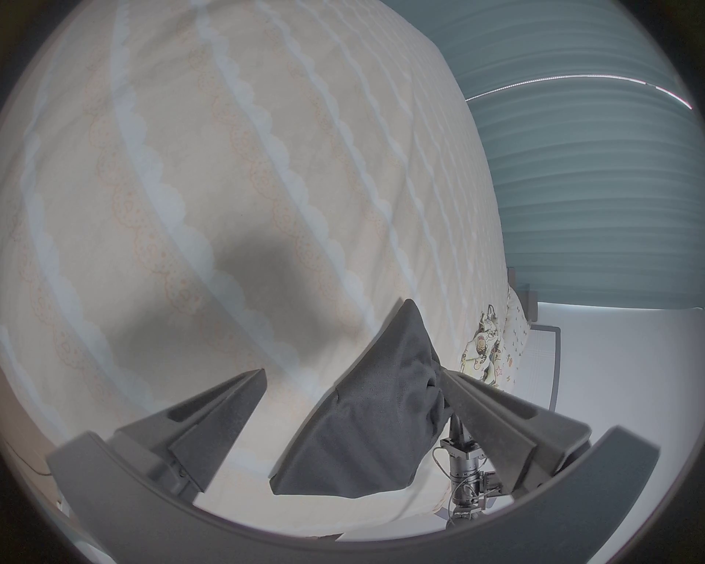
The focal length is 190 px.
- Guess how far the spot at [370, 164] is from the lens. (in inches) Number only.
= 6.6
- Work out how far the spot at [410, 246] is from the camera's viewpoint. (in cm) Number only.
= 21.3
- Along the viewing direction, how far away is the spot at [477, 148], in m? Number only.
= 0.589
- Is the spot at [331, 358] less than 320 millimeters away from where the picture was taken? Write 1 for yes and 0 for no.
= 1
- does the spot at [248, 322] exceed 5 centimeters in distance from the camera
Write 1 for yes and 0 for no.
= 1
